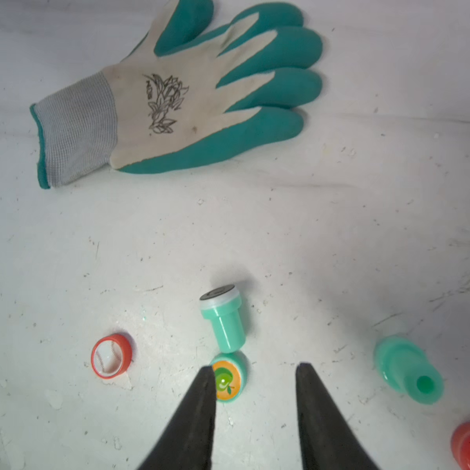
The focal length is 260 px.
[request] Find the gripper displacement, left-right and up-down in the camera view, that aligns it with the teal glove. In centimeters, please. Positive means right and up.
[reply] [-4.3, 8.0]
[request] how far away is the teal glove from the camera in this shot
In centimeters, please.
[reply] 19.2
